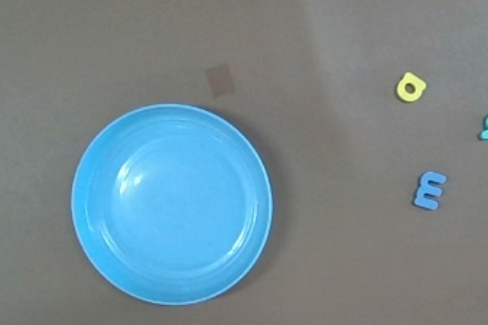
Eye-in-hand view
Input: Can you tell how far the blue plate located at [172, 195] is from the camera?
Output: The depth is 56.7 cm.
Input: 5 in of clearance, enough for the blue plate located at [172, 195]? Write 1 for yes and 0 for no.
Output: 0
